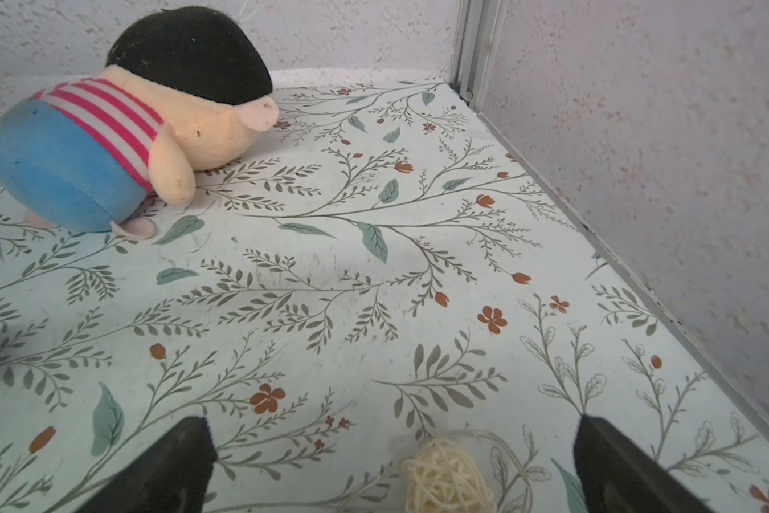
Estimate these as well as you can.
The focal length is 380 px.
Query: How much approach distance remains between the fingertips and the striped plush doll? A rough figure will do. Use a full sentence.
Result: Along the tool axis, the striped plush doll sits beyond the tool tip by 0.17 m.
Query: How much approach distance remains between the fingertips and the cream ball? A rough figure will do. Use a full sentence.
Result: Along the tool axis, the cream ball sits beyond the tool tip by 0.02 m.
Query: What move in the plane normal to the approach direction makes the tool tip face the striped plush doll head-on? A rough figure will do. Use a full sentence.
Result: For a straight-on approach to the striped plush doll, shift the end effector 0.16 m left and 0.04 m up.
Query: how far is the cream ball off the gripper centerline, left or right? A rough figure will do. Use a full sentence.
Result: The left-right offset of the cream ball with respect to the end effector is 0.02 m right.
